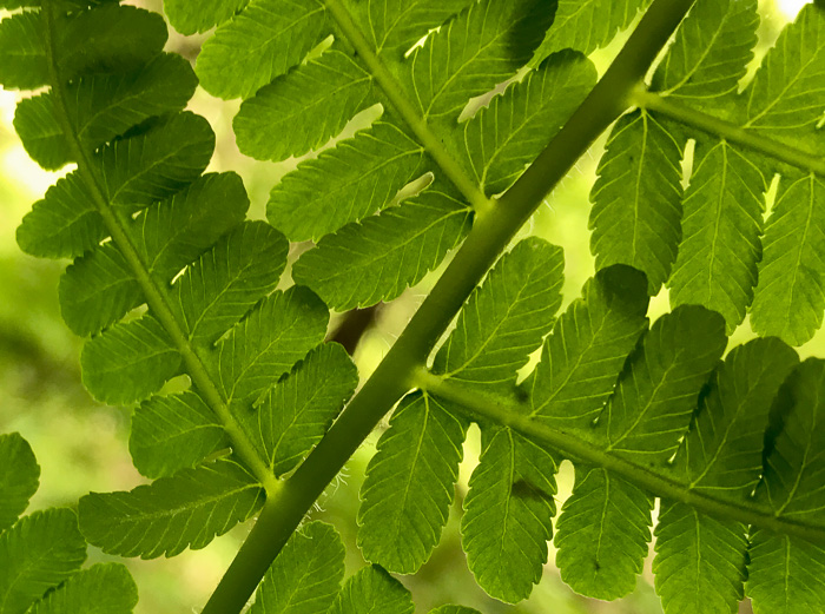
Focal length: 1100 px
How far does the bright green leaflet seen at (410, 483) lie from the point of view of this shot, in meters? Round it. 0.09 meters
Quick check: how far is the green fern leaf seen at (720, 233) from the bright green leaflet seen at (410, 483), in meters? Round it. 0.03 meters
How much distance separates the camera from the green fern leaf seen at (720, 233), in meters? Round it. 0.09 meters
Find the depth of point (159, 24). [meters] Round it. 0.09 meters
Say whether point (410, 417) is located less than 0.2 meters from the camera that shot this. yes
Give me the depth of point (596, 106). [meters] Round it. 0.09 meters
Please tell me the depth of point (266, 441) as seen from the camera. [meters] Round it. 0.10 meters
